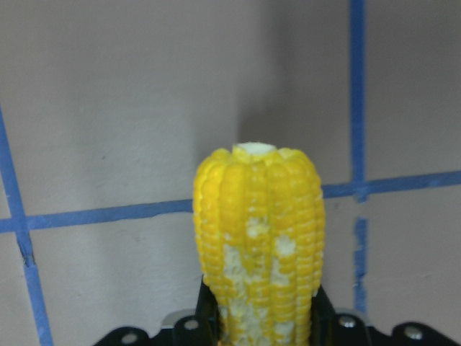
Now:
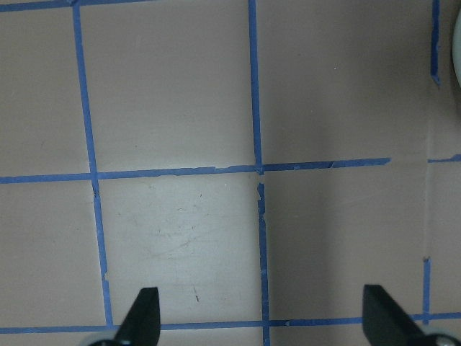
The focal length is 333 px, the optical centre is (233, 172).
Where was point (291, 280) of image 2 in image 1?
out of view
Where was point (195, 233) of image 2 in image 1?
hidden
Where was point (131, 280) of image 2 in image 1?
out of view
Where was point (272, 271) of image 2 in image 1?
out of view
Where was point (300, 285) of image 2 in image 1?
out of view
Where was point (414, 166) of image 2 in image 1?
out of view
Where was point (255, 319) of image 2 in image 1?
out of view
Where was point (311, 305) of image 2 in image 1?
out of view
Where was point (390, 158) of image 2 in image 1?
out of view
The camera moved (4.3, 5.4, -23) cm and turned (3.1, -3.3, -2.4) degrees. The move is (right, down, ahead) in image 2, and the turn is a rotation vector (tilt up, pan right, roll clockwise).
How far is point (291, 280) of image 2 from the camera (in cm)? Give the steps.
Match in image 1: out of view, so can't triangulate
Depth ~ 50.1 cm
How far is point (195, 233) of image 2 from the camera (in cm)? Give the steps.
Match in image 1: hidden, so can't triangulate
Depth ~ 49.4 cm
